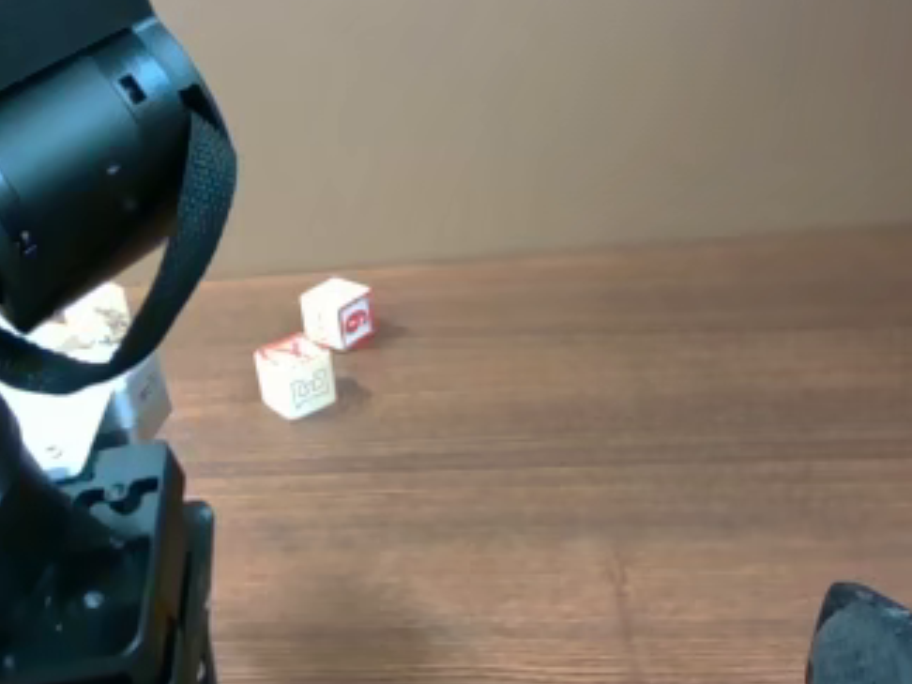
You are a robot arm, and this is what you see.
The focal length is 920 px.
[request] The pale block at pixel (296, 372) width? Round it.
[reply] 4 cm.
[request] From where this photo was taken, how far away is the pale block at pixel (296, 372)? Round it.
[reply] 46 cm.
